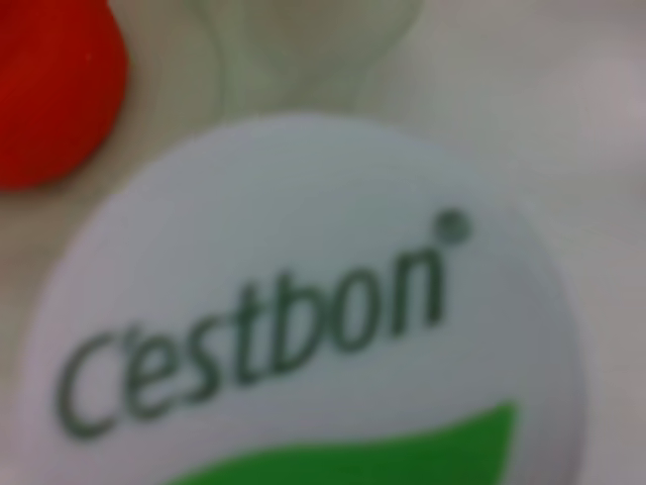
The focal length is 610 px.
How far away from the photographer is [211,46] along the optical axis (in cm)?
23.3

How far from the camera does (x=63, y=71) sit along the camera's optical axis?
0.195 meters

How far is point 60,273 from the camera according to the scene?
22.1cm

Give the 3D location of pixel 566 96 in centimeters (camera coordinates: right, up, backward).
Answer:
(9.0, 5.3, -22.2)

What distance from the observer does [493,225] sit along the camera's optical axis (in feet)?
0.704

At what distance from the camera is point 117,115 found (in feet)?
0.750

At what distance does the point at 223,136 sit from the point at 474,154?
3.59 inches

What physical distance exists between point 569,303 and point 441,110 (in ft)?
0.265

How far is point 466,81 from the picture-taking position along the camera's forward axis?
0.739ft

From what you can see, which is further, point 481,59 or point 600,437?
point 481,59

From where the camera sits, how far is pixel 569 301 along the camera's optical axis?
0.208 metres

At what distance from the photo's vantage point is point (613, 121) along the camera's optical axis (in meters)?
0.219

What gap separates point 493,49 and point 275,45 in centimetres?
8.0

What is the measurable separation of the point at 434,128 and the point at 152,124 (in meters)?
0.103

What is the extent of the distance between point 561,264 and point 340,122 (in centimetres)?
9.2

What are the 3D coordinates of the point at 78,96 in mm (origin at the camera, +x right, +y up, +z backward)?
(-77, 48, -200)

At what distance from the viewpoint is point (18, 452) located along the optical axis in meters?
0.213

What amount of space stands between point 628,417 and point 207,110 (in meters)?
0.179

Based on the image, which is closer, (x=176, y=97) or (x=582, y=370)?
(x=582, y=370)

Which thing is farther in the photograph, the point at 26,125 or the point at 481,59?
the point at 481,59

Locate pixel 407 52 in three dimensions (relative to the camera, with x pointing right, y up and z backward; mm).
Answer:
(34, 71, -229)
